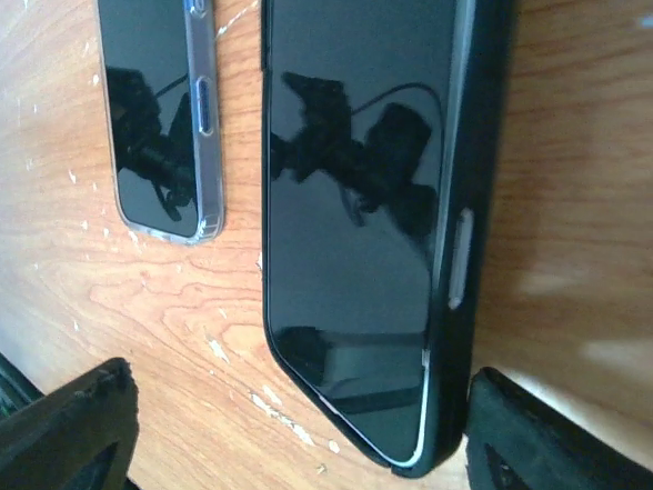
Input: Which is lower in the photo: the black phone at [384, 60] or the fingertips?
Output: In the photo, the fingertips appear lower than the black phone at [384, 60].
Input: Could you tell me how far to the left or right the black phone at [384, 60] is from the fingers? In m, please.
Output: About 0.016 m to the right, I think.
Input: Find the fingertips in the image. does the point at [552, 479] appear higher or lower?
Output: In the image, the point at [552, 479] appears lower than the fingertips.
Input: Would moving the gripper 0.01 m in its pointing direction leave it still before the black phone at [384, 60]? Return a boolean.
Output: true
